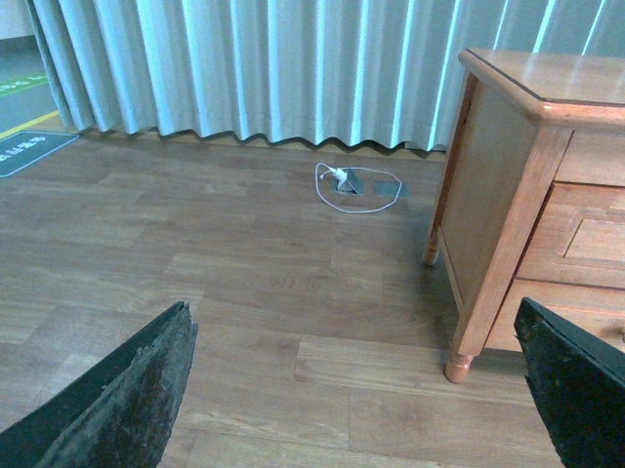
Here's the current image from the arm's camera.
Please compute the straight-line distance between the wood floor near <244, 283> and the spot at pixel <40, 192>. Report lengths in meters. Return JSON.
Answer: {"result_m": 0.85}
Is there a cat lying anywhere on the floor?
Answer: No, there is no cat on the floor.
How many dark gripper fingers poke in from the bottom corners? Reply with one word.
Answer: Two
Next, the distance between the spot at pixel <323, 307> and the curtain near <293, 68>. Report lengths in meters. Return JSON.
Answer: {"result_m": 1.04}
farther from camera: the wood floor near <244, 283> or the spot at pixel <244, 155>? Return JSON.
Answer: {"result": "spot at pixel <244, 155>"}
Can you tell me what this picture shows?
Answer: A mostly empty wood-look floor with a wooden chest of drawers on the right, a pale blue curtain along the back, a white cord on the floor, and dark gripper fingers in the lower corners.
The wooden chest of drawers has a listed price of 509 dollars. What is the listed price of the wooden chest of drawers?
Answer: 509 dollars
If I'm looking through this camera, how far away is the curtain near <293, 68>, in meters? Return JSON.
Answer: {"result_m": 1.51}
